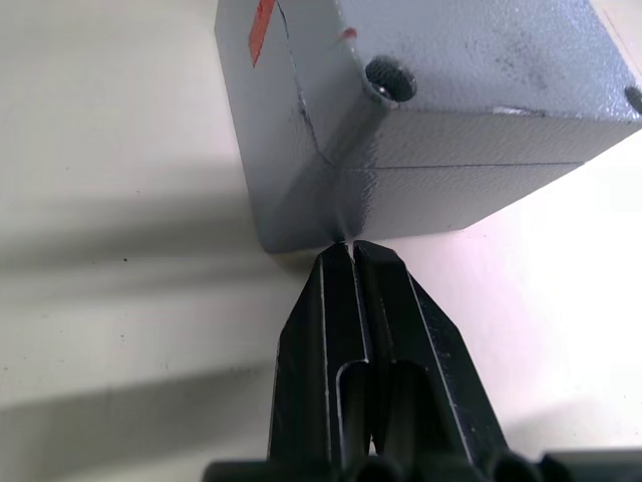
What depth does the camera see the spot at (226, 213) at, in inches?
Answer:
4.0 inches
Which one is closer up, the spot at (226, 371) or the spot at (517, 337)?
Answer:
The spot at (226, 371)
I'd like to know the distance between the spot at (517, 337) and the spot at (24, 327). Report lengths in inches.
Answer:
5.1 inches
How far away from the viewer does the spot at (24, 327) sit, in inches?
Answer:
3.1 inches
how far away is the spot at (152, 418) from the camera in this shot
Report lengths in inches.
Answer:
3.2 inches
